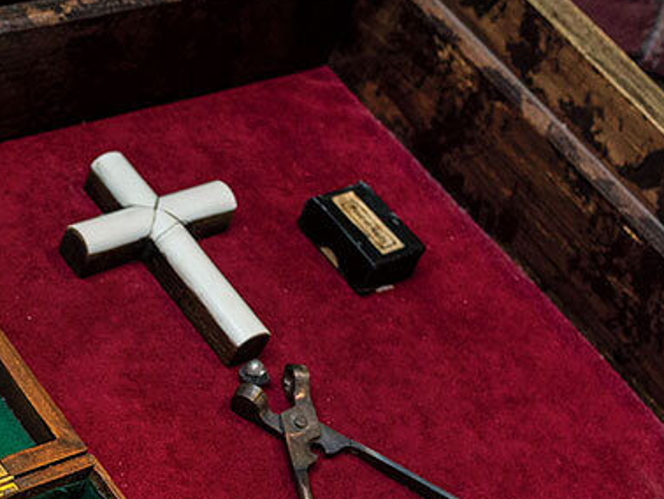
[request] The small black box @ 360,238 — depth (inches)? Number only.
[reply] 34.8
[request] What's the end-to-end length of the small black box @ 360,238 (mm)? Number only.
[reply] 55
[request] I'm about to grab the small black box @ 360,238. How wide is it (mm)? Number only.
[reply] 34
